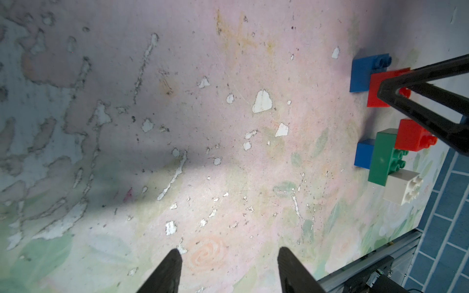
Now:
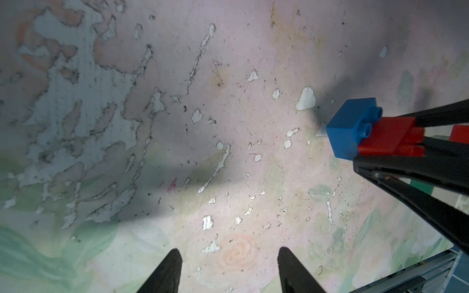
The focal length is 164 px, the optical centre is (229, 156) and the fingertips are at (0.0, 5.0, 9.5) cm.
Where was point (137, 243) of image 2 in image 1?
[96, 255]
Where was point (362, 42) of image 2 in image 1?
[313, 44]
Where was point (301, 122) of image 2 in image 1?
[259, 124]
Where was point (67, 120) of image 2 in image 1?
[1, 139]
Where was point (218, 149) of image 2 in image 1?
[174, 156]
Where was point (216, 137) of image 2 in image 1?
[170, 144]
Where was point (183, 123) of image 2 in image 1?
[133, 133]
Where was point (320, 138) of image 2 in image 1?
[280, 137]
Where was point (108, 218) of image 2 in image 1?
[59, 234]
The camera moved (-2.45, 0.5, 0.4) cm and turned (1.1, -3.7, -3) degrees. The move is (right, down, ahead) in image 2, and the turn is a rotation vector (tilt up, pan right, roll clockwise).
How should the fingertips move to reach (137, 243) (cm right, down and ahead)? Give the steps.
Same point in image 1: (96, 255)
Lens distortion: small
Corrected for the turn = (96, 255) rotated by (-1.1, 3.7, 3) degrees = (107, 248)
Shift in x = 107 - 137 = -30 px
Pixels from centre = 107 - 229 = -122 px
Depth = (focal length × move right - pixels from centre × move ahead) / shift = (164 × (-2.45) - (-122) × 0.4) / (-30) = (-401.8 - (-48.8)) / (-30) = -353 / (-30) = 11.8 cm
Right of the camera ≈ -6.6 cm
Down from the camera ≈ 5.8 cm
Offset = (right, down, depth) - fingertips = (-6.6, 5.8, 11.8) - (0.0, 5.0, 9.5) = (-6.6, 0.8, 2.3) cm
Between the fingers? no
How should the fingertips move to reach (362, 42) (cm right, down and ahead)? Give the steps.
Same point in image 1: (313, 44)
Lens distortion: small
Corrected for the turn = (313, 44) rotated by (-1.1, 3.7, 3) degrees = (332, 49)
Shift in x = 332 - 362 = -30 px
Pixels from centre = 332 - 229 = 103 px
Depth = (focal length × move right - pixels from centre × move ahead) / shift = (164 × (-2.45) - 103 × 0.4) / (-30) = (-401.8 - 41.2) / (-30) = -443 / (-30) = 14.8 cm
Right of the camera ≈ 12.0 cm
Down from the camera ≈ -9.7 cm
Offset = (right, down, depth) - fingertips = (12.0, -9.7, 14.8) - (0.0, 5.0, 9.5) = (12.0, -14.7, 5.3) cm
Between the fingers? no
